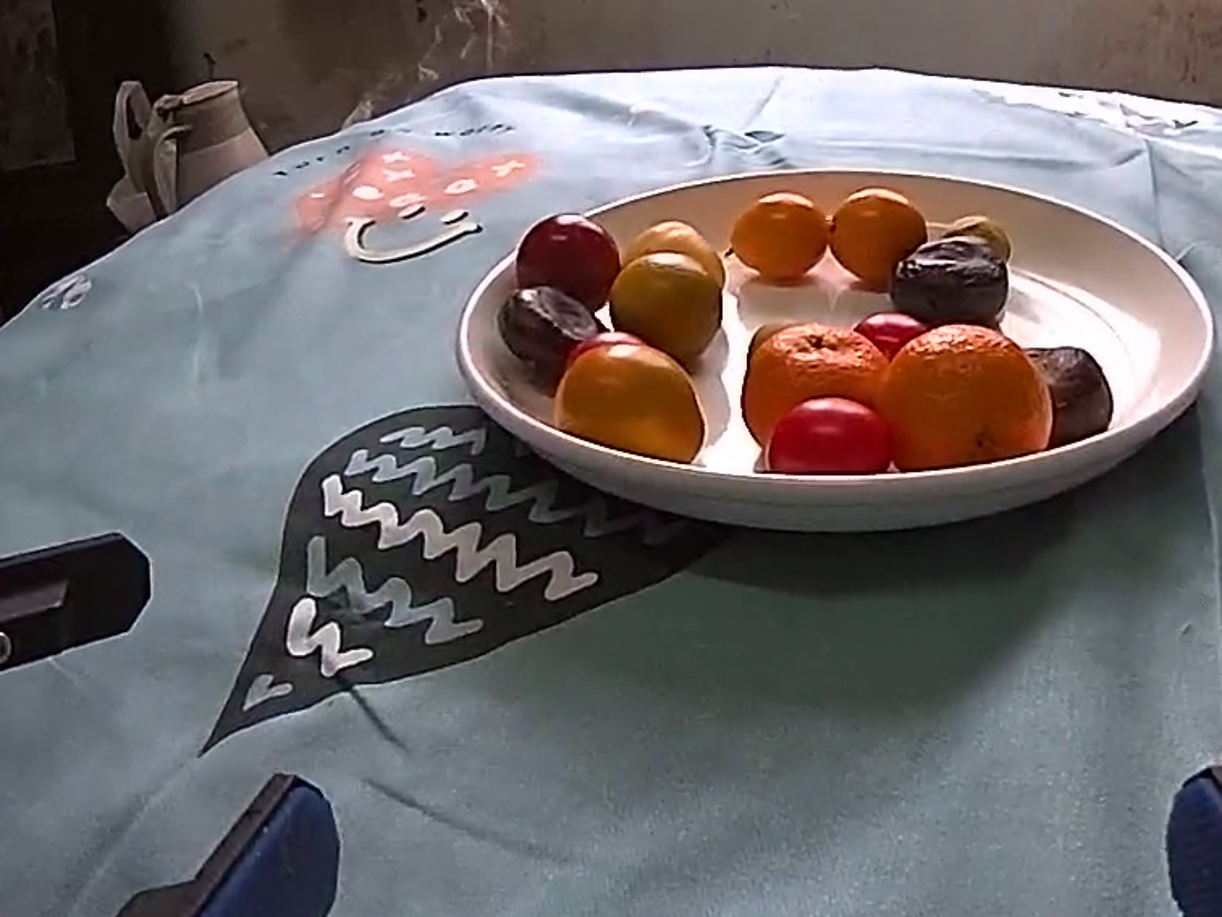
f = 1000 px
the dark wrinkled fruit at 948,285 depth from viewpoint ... 34.0 cm
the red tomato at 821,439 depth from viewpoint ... 24.3 cm
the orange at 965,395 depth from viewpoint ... 24.2 cm
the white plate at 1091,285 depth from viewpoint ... 35.8 cm
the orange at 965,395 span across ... 4.2 cm
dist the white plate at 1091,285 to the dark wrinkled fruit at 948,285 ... 6.3 cm
